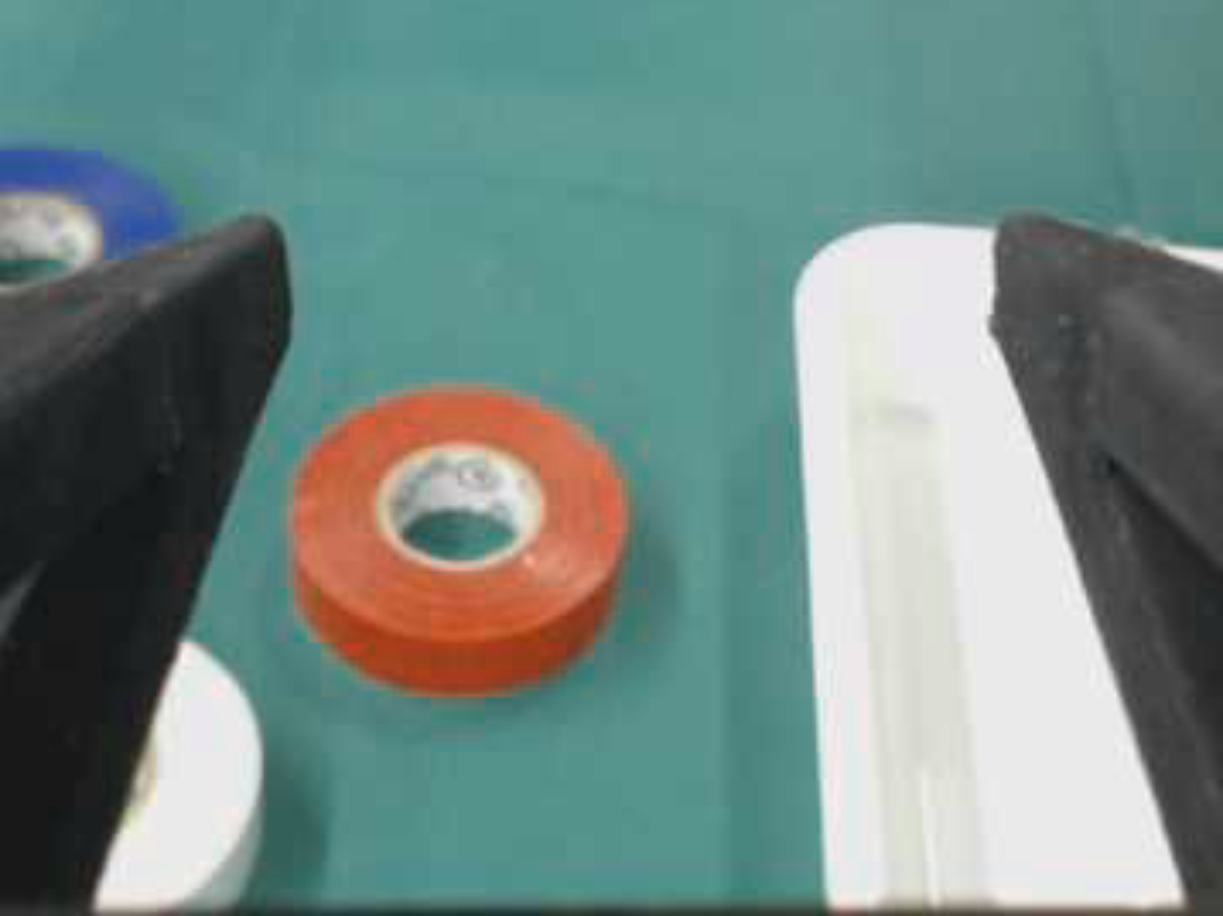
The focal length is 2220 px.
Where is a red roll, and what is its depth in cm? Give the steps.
Position in the image: (456, 524)
Edge pixels: (292, 540), (623, 540)
Size in the image = 623 - 292 = 331 px
Real size: about 6.9 cm
Distance = focal length * real size / size in the image = 2220 * 6.9 / 331 = 46.3 cm
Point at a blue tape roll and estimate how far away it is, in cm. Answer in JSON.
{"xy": [15, 217], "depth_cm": 53.1}
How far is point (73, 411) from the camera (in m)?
0.128
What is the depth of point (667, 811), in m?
0.441
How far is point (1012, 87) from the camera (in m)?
0.649
